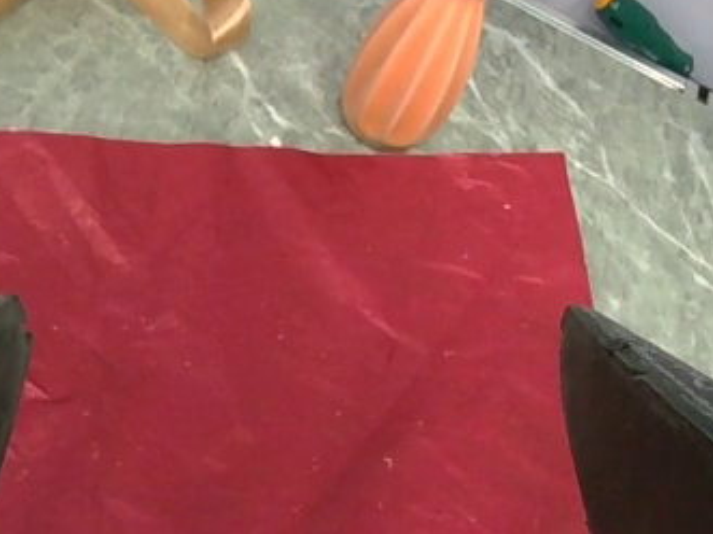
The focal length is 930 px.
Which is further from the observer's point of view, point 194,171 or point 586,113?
point 586,113

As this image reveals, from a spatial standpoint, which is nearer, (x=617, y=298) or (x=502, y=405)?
(x=502, y=405)

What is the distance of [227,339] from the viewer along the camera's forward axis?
0.431 meters

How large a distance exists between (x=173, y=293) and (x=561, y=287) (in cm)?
20.3

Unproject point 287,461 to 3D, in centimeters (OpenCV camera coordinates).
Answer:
(-3.1, 8.5, 41.5)

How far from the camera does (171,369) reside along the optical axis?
0.417 meters

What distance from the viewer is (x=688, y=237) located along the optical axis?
0.560 m

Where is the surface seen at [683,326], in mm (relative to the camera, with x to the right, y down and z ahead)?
(182, 33, 527)

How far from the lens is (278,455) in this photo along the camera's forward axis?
0.415 m

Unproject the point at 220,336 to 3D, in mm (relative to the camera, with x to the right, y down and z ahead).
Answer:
(-63, 32, 431)

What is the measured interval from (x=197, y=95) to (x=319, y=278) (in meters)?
0.124

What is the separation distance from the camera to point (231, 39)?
506mm

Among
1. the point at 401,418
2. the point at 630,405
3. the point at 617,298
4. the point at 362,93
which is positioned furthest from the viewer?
the point at 617,298

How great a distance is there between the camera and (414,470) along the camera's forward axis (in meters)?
0.428

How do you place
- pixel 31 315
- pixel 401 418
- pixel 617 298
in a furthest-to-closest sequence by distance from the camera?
pixel 617 298, pixel 401 418, pixel 31 315

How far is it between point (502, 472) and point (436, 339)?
7.1 cm

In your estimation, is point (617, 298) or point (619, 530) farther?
point (617, 298)

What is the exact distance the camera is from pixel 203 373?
42.0cm

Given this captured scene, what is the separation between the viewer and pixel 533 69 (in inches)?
23.19

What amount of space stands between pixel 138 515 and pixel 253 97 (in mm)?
233

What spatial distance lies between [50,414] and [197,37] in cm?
22.4

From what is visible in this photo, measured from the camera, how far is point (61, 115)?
46.4 centimetres

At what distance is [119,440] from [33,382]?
0.045m
